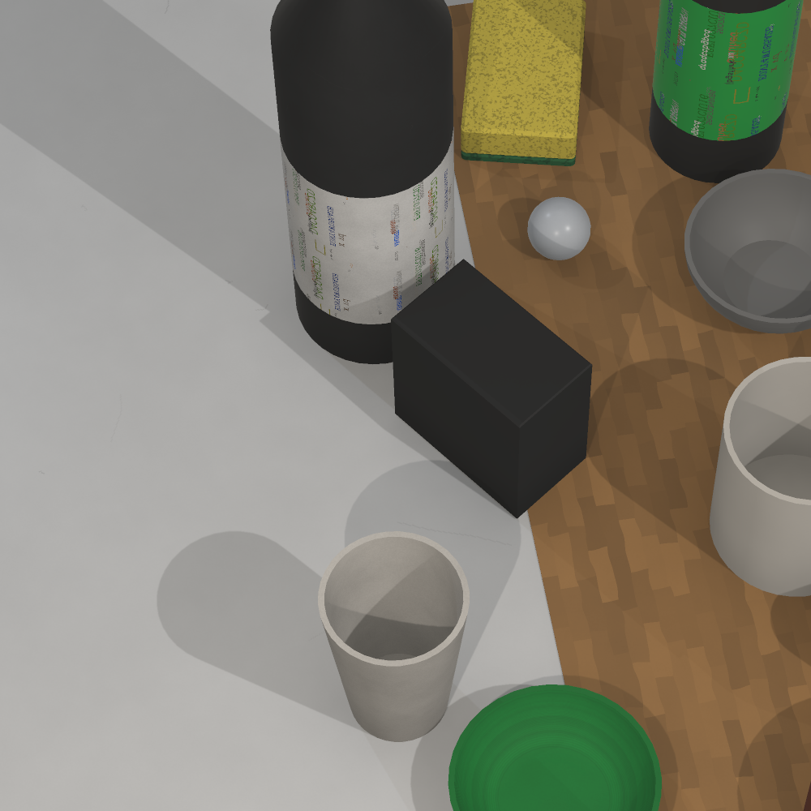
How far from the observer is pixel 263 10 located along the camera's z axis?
1.666 metres

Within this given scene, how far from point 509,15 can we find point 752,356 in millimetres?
252

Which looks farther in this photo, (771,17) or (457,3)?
(457,3)

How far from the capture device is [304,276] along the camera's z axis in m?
1.496

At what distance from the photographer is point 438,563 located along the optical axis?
1361 mm

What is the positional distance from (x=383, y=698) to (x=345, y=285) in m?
0.233

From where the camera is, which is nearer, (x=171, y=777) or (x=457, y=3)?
(x=171, y=777)

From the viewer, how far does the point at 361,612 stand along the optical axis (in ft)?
4.588

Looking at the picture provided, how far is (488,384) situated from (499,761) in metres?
0.188

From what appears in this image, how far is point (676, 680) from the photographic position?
1.433m

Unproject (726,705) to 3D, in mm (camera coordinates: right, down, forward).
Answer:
(162, 151, 1425)

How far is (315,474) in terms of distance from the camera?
1.501 metres

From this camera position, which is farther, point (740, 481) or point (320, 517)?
point (320, 517)

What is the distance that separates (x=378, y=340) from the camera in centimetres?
151.6

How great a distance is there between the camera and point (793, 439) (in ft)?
4.863

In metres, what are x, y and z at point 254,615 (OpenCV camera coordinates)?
(-0.078, 0.109, 1.458)

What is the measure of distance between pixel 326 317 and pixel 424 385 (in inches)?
3.19
